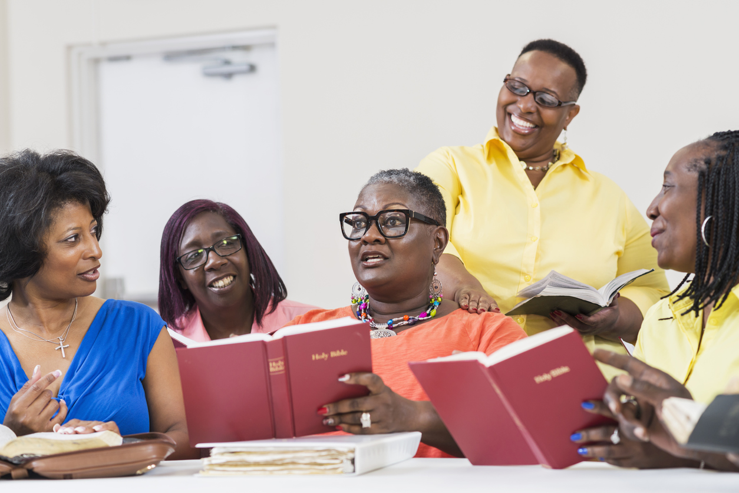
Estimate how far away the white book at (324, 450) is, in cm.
281.6
